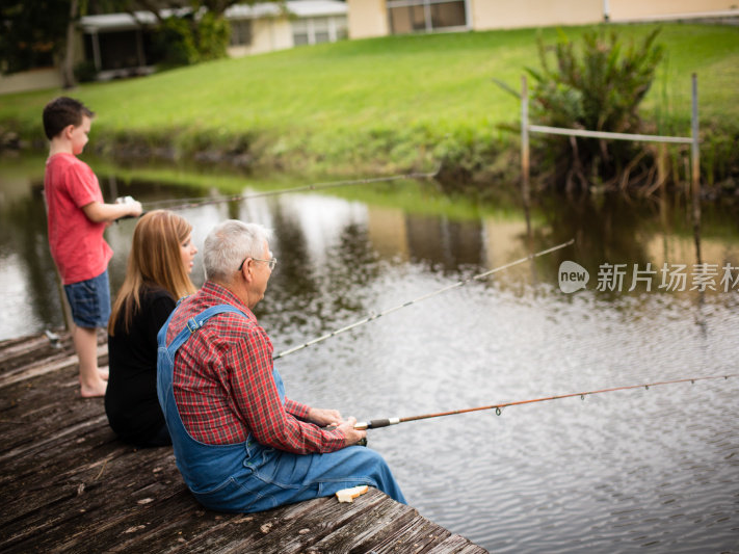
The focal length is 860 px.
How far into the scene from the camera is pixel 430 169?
14847mm

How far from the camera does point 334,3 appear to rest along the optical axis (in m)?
45.2

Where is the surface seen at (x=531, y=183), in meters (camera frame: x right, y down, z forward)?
(2.46, -1.42, 13.00)

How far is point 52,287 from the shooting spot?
10.2 m

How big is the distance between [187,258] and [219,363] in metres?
1.29

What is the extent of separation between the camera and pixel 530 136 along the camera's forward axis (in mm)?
13029

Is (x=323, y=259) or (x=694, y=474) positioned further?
(x=323, y=259)

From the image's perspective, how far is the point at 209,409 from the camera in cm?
313

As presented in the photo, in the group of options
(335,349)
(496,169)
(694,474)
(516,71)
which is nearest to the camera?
(694,474)

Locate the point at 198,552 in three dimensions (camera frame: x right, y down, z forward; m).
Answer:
(-0.64, 1.03, 3.22)

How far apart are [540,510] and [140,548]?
81.2 inches

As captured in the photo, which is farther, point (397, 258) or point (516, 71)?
point (516, 71)

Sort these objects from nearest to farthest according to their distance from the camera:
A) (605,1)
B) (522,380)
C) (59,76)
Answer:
1. (522,380)
2. (605,1)
3. (59,76)

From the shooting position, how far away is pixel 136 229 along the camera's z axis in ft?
13.4

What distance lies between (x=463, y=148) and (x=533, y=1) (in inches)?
469

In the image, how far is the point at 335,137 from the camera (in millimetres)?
18331

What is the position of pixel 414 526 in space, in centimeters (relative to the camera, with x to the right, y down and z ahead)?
(17, 97, 332)

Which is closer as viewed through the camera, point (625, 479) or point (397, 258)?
point (625, 479)

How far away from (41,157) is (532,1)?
14952 mm

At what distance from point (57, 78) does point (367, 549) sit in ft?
139

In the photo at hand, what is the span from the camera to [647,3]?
66.4 feet

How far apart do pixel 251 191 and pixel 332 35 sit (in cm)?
3126

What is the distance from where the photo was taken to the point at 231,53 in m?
41.3
